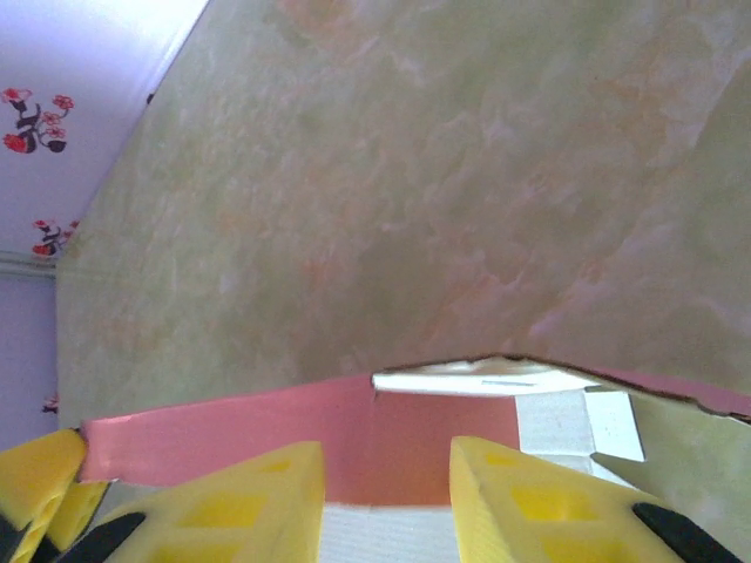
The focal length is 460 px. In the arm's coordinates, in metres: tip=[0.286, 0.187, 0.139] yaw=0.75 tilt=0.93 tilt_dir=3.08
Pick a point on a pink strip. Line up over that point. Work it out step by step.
Pink strip: pixel (377, 436)
Spot straight below the gripper: (599, 411)
Gap right in the image ≈ -0.026 m
Gap up in the image ≈ 0.000 m
Image right, in the arm's axes = (cos(yaw), sin(yaw)) = (cos(0.75), sin(0.75)) = (0.732, 0.682)
Image up, in the arm's axes = (-sin(yaw), cos(yaw)) = (-0.682, 0.732)
Move = gap right · image right + gap up · image up = -0.026 · (0.732, 0.682) + 0.000 · (-0.682, 0.732) = (-0.019, -0.018) m
New position = tip + move = (0.286, 0.187) + (-0.019, -0.018) = (0.267, 0.169) m
Length of the move = √((-0.019)² + (-0.018)²) = 0.026 m
Lined up before moving (within 0.02 m)? 0.026 ≥ 0.02, so no
